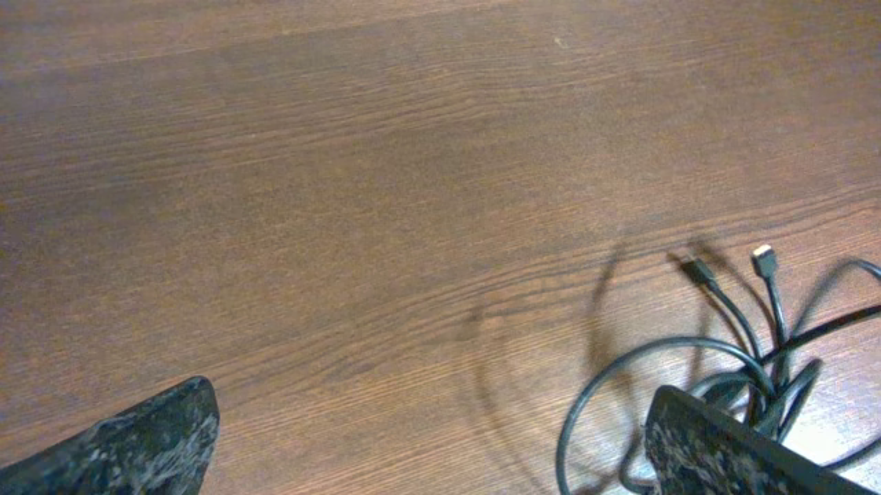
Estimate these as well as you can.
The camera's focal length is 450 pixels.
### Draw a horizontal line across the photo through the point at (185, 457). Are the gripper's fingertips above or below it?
Above

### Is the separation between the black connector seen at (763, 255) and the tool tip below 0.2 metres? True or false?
False

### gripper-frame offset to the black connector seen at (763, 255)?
Right: 0.268 metres, down: 0.095 metres and forward: 0.258 metres

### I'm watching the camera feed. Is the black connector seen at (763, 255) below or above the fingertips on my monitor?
Above

